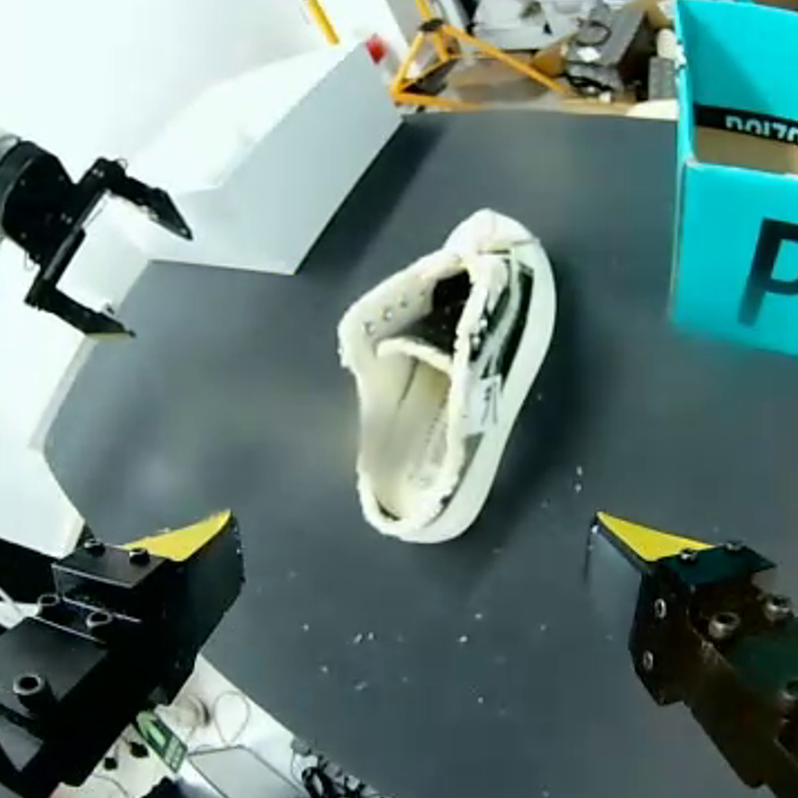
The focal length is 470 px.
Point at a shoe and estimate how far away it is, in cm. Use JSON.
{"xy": [452, 363], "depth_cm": 28.0}
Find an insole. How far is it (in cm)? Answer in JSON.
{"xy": [407, 459], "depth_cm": 31.4}
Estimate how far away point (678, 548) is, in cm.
8.2
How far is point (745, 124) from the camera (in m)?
0.363
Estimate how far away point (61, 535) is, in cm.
134.5
